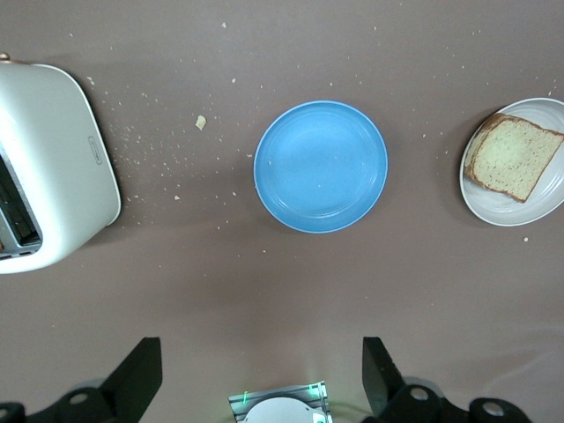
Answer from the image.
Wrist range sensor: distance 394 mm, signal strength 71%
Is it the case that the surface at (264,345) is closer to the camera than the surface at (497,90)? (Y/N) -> N
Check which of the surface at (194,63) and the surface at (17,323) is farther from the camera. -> The surface at (17,323), it's more distant.
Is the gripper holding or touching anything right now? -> No, nothing that can be seen.
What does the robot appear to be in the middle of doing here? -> It seems to be making toast, or moving bread between a plate and the toaster.
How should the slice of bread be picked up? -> Grip it gently by the crust so the soft middle doesn't get squashed or torn.
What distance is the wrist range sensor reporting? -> The wrist range sensor reports 394 mm.
